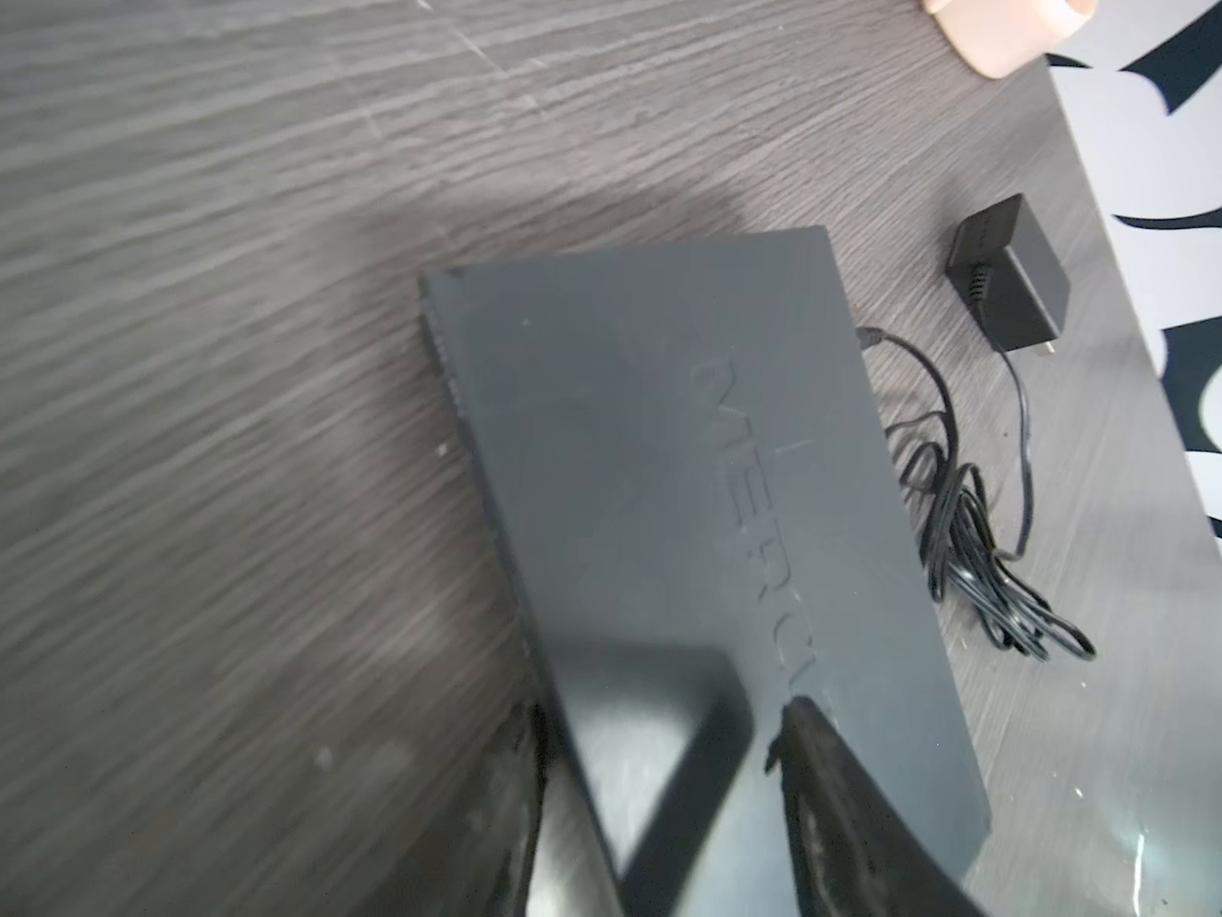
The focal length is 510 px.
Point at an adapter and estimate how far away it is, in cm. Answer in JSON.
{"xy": [1004, 259], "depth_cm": 20.2}
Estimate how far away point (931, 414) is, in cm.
19.5
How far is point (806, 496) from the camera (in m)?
0.12
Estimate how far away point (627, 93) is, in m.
0.14
